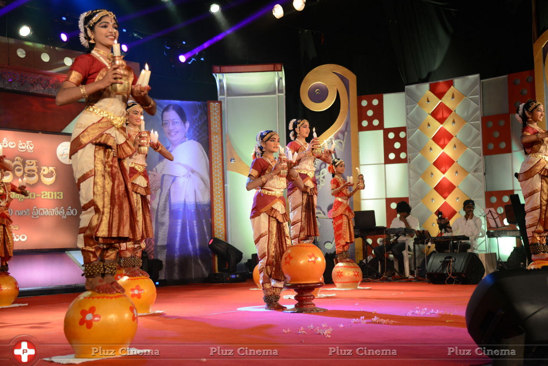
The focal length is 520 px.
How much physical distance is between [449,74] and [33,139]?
7629 millimetres

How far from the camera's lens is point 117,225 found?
2787 millimetres

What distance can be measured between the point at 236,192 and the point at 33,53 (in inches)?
173

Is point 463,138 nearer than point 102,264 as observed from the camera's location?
No

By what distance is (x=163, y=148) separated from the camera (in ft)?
18.5

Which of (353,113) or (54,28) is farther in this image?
(353,113)

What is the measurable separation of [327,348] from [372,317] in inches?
56.0

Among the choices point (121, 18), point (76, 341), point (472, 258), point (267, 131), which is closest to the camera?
point (76, 341)

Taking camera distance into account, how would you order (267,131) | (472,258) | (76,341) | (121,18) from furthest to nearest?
(121,18) → (472,258) → (267,131) → (76,341)

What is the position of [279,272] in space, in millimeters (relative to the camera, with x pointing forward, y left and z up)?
(4860, -51, -836)

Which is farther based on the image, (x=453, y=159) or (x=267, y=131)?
(x=453, y=159)

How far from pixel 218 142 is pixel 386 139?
344cm

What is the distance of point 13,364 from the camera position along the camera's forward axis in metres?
2.57

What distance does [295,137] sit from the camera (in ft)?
22.2

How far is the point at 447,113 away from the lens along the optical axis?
10.1 meters

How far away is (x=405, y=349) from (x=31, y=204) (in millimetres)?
7205

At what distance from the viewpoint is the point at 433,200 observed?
10.2 metres

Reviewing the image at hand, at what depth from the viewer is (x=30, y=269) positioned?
27.5ft

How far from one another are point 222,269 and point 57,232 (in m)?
3.04

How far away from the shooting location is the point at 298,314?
4485 mm

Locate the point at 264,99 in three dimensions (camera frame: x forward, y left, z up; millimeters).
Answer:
(10600, 197, 1702)

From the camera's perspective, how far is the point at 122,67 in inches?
105

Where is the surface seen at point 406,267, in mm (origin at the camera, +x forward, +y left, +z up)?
(9724, -2482, -1575)
